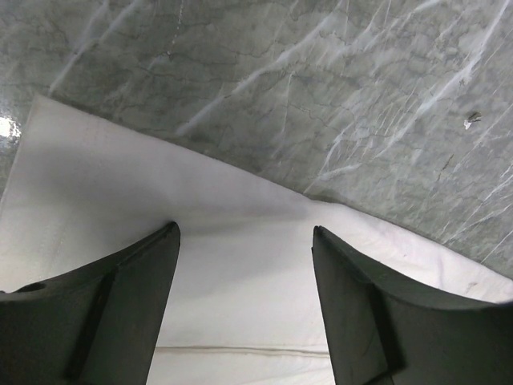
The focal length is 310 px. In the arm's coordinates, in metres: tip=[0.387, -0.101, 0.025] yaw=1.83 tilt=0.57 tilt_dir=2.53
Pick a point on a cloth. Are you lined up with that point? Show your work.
Cloth: pixel (93, 184)
Where the gripper would land: (231, 215)
Error right in the picture ~ -0.058 m
Error up in the picture ~ 0.030 m
Picture right, in the arm's axes = (cos(yaw), sin(yaw)) = (cos(1.83), sin(1.83)) = (-0.256, 0.967)
Picture up, in the arm's axes = (-sin(yaw), cos(yaw)) = (-0.967, -0.256)
Move = error right * picture right + error up * picture up = -0.058 * (-0.256, 0.967) + 0.030 * (-0.967, -0.256) = (-0.014, -0.064) m
New position = tip + move = (0.387, -0.101) + (-0.014, -0.064) = (0.373, -0.165) m
Length of the move = sqrt((-0.014)**2 + (-0.064)**2) = 0.066 m
Lined up (within 0.02 m)? 0.066 >= 0.02, so no
